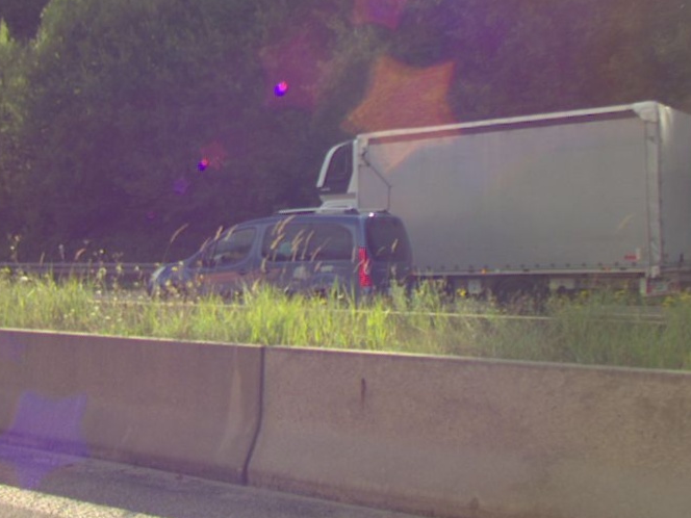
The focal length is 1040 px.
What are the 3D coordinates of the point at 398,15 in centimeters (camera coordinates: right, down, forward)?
(126, -623, 2816)

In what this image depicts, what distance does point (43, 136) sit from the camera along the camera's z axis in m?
35.2

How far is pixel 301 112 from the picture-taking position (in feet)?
103

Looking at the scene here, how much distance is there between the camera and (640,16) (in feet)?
84.7

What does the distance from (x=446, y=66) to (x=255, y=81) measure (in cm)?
576

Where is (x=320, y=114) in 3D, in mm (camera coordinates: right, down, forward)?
(-803, -4004, 30277)

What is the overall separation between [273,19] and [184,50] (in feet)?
9.94

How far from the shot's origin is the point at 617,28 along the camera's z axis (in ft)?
87.3

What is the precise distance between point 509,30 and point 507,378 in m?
22.4

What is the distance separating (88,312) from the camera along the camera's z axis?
29.6ft

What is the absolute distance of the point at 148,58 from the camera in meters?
32.0

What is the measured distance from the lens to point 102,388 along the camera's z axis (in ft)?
24.1

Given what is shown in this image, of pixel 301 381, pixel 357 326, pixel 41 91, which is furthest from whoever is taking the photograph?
pixel 41 91

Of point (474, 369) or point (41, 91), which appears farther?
point (41, 91)

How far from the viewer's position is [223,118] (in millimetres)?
31484

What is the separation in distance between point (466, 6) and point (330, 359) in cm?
2263

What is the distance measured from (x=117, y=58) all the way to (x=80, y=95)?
228cm

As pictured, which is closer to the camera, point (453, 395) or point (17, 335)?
point (453, 395)

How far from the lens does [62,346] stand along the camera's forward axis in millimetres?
7521

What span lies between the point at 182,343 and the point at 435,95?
25.4m

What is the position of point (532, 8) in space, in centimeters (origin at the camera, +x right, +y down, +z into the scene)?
(441, -601, 2716)

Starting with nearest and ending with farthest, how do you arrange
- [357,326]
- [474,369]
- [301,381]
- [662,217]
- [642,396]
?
[642,396]
[474,369]
[301,381]
[357,326]
[662,217]

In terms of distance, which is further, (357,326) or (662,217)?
(662,217)
